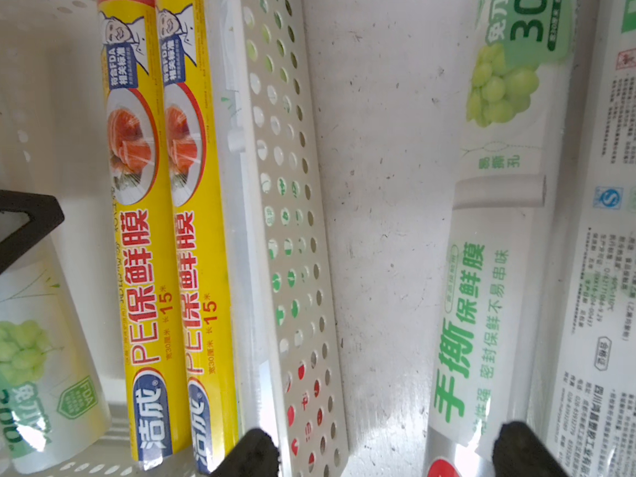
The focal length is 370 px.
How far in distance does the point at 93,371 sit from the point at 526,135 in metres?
0.278

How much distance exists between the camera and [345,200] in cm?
23.8

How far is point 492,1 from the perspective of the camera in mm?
162

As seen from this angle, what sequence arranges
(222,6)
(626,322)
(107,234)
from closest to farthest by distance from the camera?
(626,322) < (222,6) < (107,234)

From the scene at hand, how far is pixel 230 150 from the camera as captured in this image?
215mm

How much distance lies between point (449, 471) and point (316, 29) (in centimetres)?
25.1

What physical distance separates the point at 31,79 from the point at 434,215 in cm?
32.5

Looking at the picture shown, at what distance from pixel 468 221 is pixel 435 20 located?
0.121 metres

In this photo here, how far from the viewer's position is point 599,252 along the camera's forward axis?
144 mm

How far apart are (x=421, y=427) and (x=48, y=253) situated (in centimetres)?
24.0

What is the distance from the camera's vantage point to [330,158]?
0.241 meters

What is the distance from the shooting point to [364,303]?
0.234m

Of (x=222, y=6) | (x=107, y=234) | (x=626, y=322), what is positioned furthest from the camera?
(x=107, y=234)

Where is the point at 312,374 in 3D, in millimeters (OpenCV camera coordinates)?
(-1, 67, 197)

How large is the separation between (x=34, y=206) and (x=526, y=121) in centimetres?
25.6

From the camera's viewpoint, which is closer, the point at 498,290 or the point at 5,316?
the point at 498,290

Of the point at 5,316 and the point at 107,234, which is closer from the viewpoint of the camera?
the point at 5,316

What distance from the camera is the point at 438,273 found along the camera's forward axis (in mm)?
215

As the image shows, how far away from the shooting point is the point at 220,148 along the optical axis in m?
0.220

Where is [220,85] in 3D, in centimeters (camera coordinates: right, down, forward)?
(-5.2, -8.0, 21.9)

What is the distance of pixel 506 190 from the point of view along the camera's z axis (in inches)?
6.16

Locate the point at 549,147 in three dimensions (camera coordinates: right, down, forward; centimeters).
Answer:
(10.3, -3.8, 15.1)

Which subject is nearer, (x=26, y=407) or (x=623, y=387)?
(x=623, y=387)
